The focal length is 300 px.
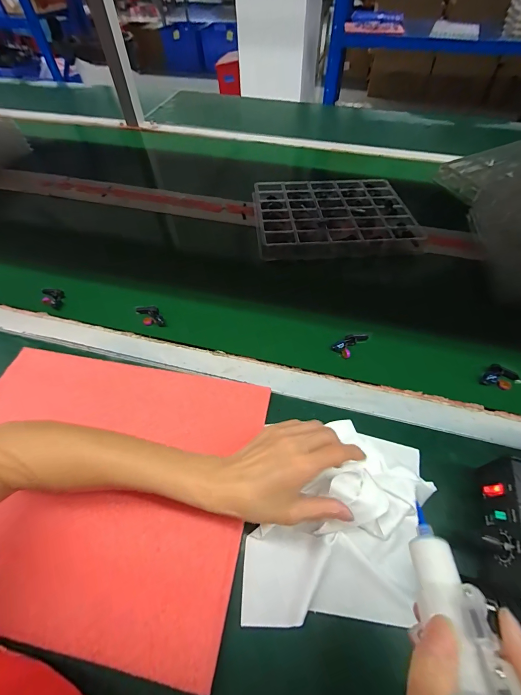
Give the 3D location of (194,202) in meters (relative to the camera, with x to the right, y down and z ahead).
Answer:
(-0.139, -0.310, 0.647)

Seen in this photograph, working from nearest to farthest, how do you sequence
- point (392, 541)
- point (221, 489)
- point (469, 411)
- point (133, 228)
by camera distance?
point (221, 489) < point (392, 541) < point (469, 411) < point (133, 228)

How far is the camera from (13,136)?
0.785 meters

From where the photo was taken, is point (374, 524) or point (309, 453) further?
point (374, 524)

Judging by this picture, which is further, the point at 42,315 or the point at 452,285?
the point at 452,285

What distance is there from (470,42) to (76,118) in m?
2.406

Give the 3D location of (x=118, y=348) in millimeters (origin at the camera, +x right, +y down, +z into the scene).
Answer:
(-196, 2, 423)

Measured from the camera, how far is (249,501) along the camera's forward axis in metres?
0.239

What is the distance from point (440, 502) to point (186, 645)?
261 millimetres

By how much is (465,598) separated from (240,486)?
154 mm

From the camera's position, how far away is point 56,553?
285mm

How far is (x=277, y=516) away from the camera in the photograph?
0.796ft

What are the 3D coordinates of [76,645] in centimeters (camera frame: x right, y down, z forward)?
(-14.9, 24.1, 24.8)

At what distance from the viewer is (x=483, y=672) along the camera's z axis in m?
0.140

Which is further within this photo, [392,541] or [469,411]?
[469,411]

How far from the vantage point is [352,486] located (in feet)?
0.904

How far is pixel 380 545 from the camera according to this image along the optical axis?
0.919 feet

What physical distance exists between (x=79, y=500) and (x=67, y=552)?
0.142 ft

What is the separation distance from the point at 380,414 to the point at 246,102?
3.972 ft

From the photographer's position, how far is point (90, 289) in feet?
1.636

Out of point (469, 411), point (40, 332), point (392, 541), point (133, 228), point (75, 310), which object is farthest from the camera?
point (133, 228)

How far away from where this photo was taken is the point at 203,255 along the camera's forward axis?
1.251m

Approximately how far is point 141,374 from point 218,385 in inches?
3.98
